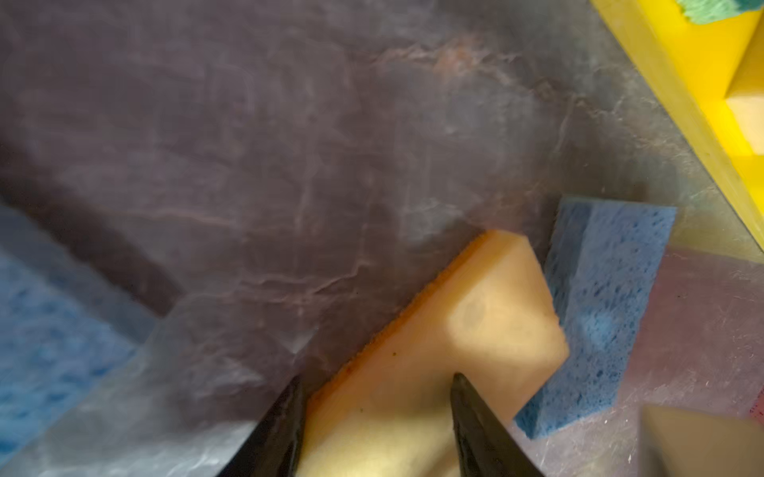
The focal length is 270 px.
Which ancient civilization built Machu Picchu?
The Inca
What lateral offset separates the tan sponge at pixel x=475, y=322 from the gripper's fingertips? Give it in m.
The lateral offset of the tan sponge at pixel x=475, y=322 from the gripper fingertips is 0.03 m to the right.
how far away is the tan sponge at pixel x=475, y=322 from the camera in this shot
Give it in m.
Measured from the camera, the tan sponge at pixel x=475, y=322 is 0.09 m away.
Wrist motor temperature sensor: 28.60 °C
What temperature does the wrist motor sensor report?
28.60 °C
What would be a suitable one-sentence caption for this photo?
A gripper reaches toward a pale, brown-edged piece lying among blue blocks on a dark surface.
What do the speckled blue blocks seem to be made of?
Foam or sponge
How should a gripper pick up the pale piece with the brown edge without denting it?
Gently, with a light squeeze
